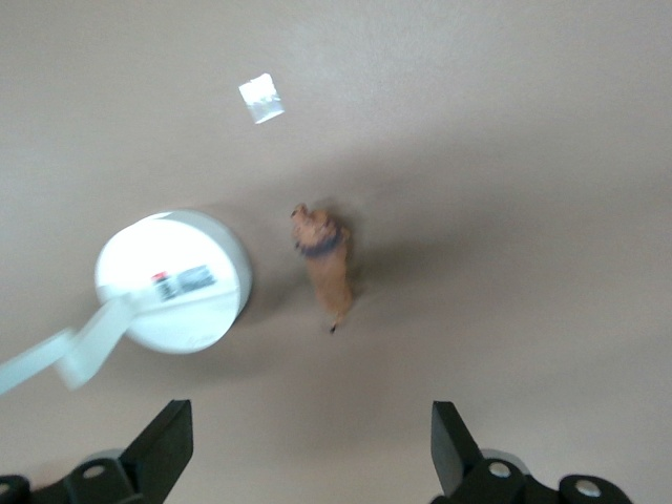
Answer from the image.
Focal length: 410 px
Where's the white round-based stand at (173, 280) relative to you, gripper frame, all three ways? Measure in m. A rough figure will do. left: 0.13, up: 0.03, forward: 0.17
